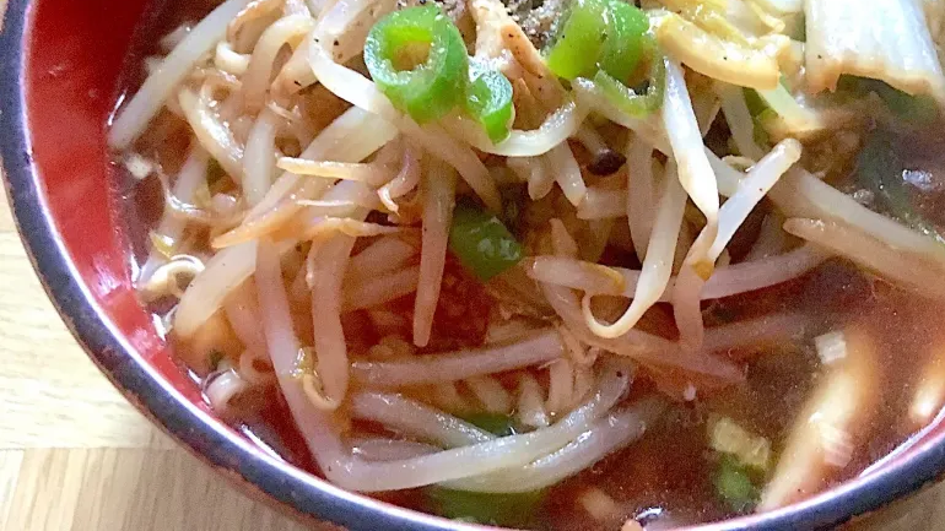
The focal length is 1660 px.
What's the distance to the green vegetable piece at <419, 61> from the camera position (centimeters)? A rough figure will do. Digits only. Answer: 29
